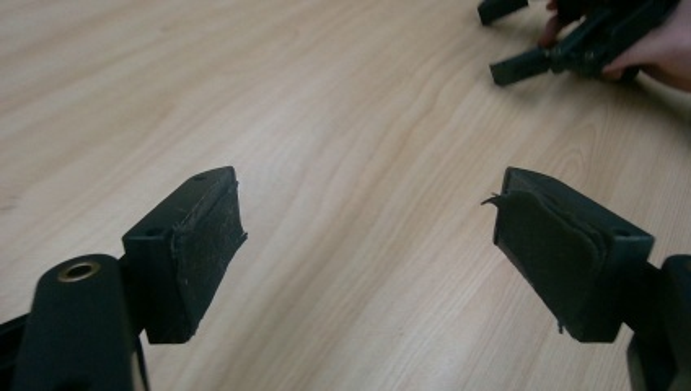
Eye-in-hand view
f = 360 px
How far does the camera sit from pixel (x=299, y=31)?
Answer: Close to 291 mm.
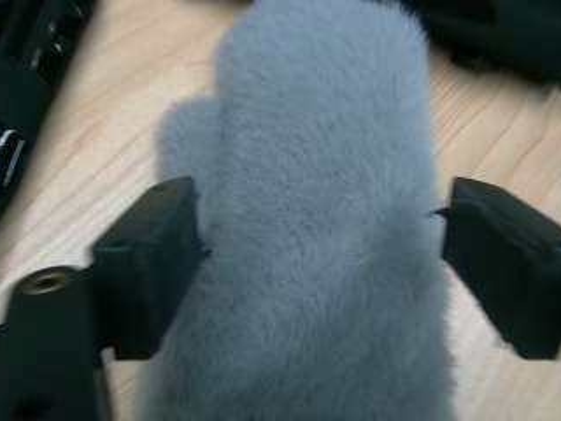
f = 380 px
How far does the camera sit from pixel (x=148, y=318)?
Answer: Close to 70 mm.
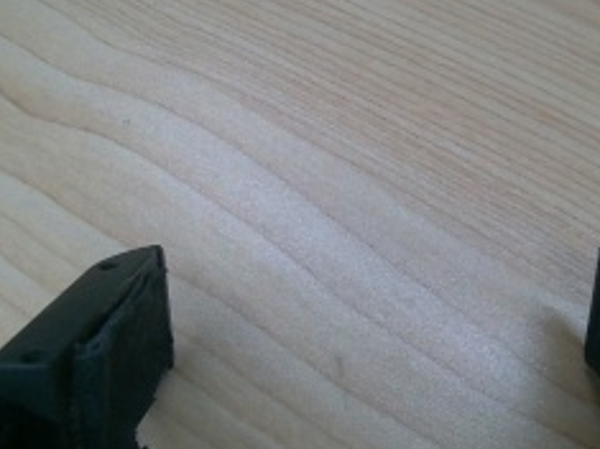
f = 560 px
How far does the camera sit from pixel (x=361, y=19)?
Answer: Close to 148 mm.
